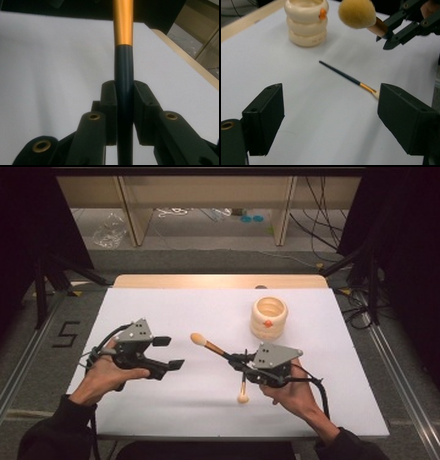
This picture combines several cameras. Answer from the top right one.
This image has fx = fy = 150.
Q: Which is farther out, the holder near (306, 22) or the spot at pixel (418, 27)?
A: the holder near (306, 22)
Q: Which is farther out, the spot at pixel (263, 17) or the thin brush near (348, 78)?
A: the spot at pixel (263, 17)
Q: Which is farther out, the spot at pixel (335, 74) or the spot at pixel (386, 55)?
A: the spot at pixel (386, 55)
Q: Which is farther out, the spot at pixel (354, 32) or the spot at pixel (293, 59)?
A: the spot at pixel (354, 32)
